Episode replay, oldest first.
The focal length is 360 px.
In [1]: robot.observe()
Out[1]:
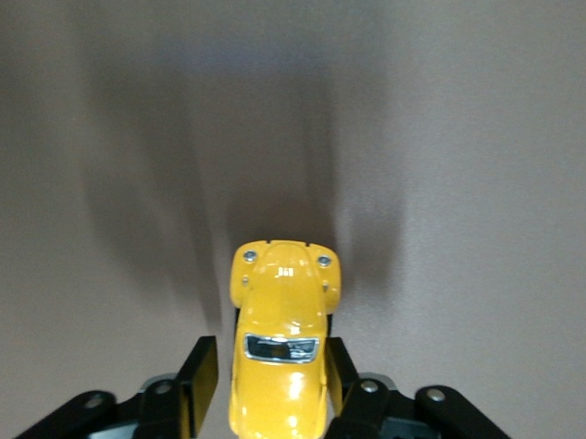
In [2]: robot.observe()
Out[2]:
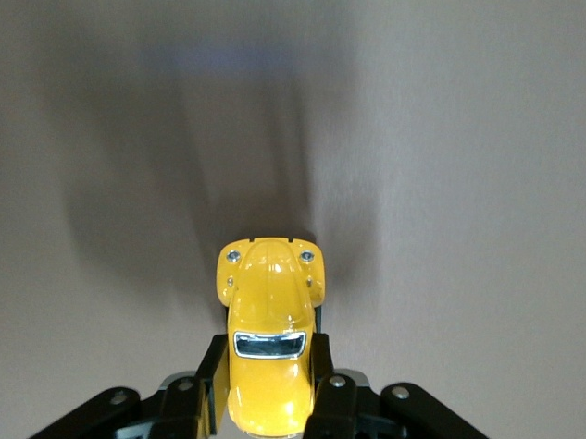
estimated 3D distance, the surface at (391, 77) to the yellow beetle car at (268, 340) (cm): 11
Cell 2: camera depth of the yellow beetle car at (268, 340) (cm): 14
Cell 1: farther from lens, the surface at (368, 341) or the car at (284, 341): surface at (368, 341)
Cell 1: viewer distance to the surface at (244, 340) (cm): 14
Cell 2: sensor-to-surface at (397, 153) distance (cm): 15
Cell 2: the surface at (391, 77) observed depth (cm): 14
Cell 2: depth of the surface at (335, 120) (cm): 14
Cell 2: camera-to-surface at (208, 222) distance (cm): 16
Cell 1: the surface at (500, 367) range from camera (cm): 17
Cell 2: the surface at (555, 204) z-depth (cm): 16
